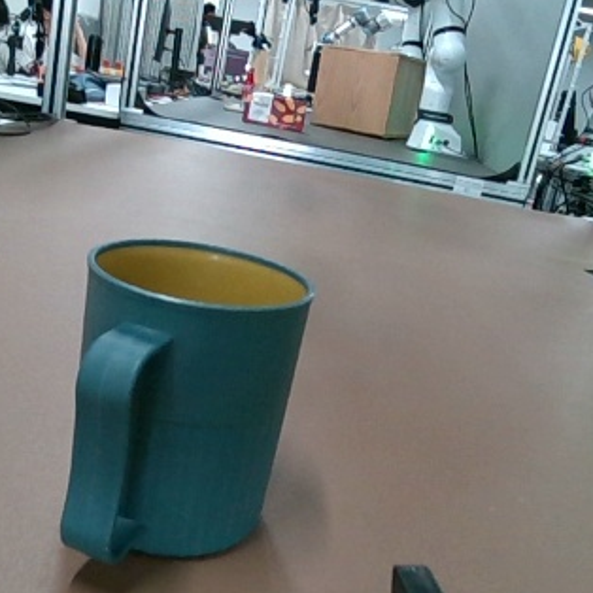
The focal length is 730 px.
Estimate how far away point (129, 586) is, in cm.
23.7
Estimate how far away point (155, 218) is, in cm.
79.3
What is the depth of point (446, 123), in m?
2.65
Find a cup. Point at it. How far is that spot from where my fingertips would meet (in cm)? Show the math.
Where the fingertips would meet: at (178, 577), depth ≈ 16.4 cm
Cup: at (191, 321), depth ≈ 22.6 cm
Forward = object depth - fingertip depth = 22.6 - 16.4 = 6.2 cm
Right of the fingertips ≈ 0.0 cm
Down from the fingertips ≈ -5.6 cm
Total distance = √(forward² + right² + down²) = √(6.2² + 0.0² + (-5.6)²) = 8.4 cm
